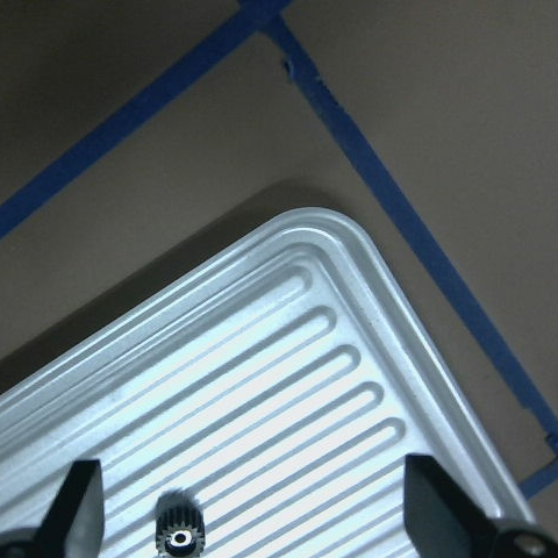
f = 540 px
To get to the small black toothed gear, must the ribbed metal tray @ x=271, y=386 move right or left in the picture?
Left.
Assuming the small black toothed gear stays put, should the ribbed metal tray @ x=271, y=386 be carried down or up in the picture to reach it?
Down.
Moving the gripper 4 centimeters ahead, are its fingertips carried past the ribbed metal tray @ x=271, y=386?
No.
